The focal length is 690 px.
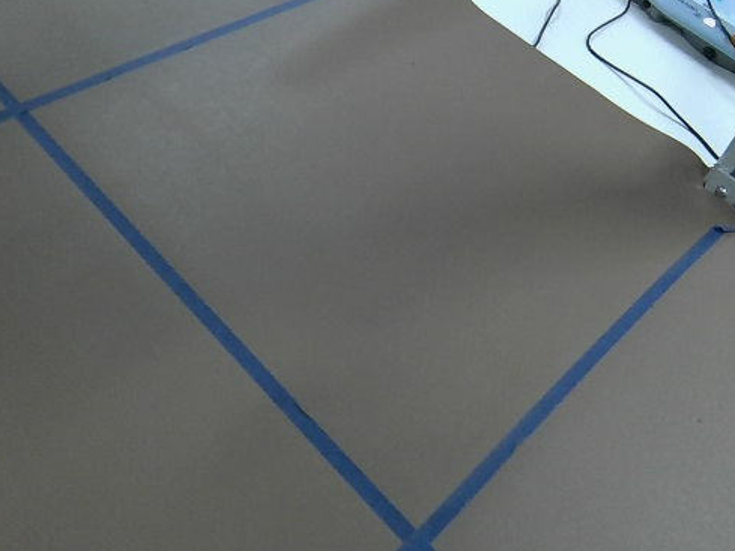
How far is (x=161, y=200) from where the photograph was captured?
47.2 centimetres

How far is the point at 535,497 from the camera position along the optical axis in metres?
0.380

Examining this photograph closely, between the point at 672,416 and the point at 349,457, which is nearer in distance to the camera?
the point at 349,457

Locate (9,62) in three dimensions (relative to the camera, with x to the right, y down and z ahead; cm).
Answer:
(-26.5, -15.9, 53.1)

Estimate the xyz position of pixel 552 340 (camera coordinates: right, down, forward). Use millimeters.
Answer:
(120, 42, 444)

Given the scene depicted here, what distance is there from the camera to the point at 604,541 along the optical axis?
37.0cm

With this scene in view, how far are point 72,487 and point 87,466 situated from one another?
12 mm

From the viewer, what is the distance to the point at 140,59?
553mm

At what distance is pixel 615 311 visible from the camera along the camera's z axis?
465 millimetres

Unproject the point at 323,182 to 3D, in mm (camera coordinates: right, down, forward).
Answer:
(-31, -67, 500)

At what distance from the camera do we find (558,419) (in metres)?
0.411

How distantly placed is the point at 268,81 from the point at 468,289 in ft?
0.783

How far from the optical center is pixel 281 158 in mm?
509

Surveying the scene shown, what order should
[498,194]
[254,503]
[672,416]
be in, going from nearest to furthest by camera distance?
1. [254,503]
2. [672,416]
3. [498,194]

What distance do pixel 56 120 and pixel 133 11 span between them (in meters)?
0.141

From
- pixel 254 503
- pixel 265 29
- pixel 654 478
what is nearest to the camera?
pixel 254 503

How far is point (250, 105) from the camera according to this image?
21.18 inches

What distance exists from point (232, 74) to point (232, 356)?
25.5 centimetres

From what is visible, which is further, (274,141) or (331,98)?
(331,98)

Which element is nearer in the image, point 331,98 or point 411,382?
point 411,382

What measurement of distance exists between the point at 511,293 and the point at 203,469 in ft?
0.736

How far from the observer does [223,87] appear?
546mm

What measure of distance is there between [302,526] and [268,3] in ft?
1.492
